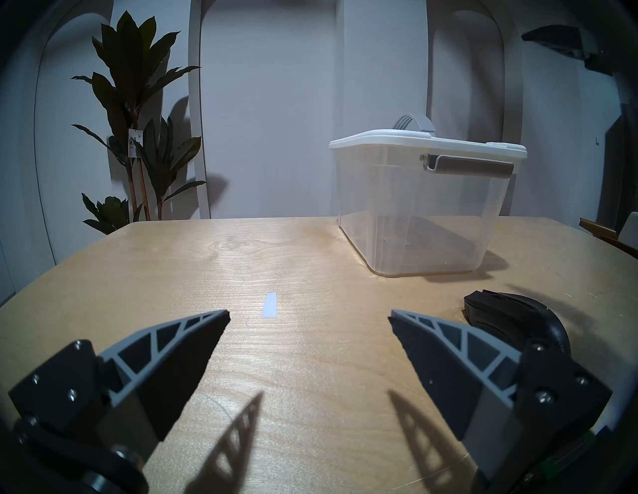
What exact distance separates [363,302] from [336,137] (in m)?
1.349

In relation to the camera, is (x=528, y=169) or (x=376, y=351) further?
(x=528, y=169)

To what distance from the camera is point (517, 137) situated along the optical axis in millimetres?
1444

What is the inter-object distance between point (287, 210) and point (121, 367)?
60.67 inches

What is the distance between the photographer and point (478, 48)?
4.461 ft

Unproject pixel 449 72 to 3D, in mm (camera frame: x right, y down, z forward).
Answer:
(901, -1160, 1410)

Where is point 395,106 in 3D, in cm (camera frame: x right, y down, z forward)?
(45.2, -77.6, 127.9)

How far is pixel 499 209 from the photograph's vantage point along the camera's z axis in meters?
0.284

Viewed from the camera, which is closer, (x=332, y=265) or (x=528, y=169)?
(x=332, y=265)

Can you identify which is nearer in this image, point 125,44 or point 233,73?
point 125,44

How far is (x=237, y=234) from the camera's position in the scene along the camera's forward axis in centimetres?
45.8

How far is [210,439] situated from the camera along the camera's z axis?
0.119 meters

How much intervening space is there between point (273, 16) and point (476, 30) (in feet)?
4.595

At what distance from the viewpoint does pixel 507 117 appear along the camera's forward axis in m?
1.503

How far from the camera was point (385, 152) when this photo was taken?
0.242 meters

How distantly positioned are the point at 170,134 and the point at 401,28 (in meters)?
1.348

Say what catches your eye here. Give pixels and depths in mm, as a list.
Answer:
- small black computer mouse [511, 317]: 170 mm

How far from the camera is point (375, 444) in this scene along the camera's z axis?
12.0cm
